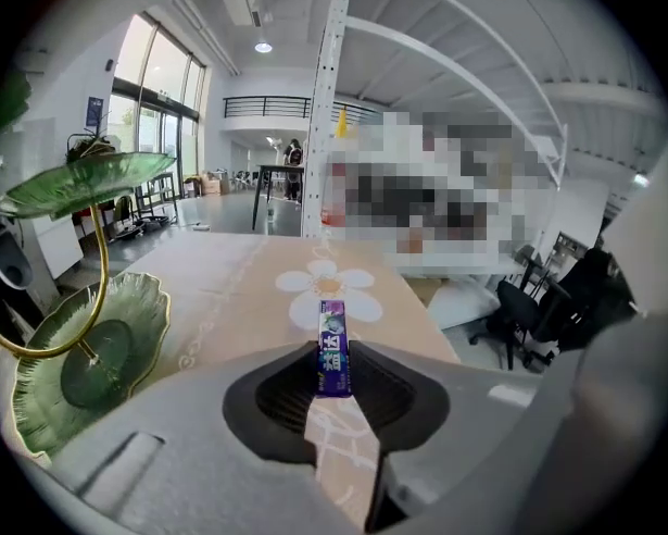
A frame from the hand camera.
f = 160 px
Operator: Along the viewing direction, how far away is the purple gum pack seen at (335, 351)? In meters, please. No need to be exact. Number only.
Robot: 0.10
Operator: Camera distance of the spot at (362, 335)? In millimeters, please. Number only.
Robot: 191
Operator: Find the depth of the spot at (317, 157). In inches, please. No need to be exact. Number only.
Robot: 15
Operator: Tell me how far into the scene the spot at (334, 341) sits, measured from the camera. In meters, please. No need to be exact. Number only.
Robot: 0.11
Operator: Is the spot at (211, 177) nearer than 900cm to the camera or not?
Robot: yes
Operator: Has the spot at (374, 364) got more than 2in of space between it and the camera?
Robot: yes
